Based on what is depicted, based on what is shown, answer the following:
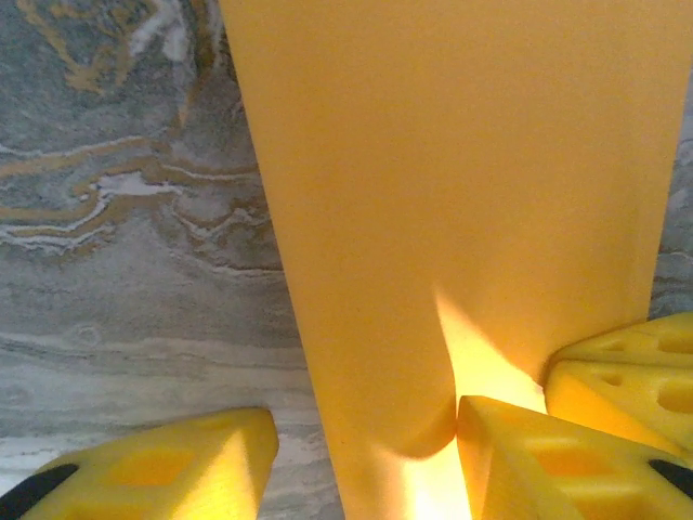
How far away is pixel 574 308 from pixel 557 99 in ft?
0.16

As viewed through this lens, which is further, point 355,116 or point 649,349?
point 649,349

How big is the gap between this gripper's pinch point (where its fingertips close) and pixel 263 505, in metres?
0.03

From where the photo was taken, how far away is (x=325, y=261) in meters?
0.08

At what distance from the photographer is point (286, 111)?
0.07m

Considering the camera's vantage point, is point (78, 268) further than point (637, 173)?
No

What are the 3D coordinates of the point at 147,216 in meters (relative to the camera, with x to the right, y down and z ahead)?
(-0.033, -0.007, 0.068)

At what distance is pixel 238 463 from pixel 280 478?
24mm

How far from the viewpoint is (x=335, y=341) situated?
0.09 meters

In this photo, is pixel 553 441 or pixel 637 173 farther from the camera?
pixel 637 173

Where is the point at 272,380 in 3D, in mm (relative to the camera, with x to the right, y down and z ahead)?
(-16, 24, 86)

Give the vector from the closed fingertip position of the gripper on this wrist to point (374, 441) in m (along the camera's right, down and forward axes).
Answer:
(0.004, 0.006, 0.004)

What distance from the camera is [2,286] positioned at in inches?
2.57

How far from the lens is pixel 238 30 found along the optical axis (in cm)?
6.1

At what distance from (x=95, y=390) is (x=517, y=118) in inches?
3.62

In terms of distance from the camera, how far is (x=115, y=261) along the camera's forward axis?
69mm

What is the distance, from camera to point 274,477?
0.317 feet

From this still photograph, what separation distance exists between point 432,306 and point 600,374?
0.141 ft

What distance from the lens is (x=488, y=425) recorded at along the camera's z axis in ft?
0.24

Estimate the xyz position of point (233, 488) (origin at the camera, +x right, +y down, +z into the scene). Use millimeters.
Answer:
(-21, 40, 74)

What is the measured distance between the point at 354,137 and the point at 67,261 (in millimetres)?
50

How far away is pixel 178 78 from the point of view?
0.202 ft

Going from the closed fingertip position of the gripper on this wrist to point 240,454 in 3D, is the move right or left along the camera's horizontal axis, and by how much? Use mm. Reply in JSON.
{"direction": "left", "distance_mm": 22}

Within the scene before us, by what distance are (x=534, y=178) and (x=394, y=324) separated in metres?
0.04

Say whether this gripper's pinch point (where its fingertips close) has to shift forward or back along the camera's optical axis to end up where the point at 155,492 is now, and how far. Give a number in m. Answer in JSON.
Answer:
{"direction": "back", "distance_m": 0.035}
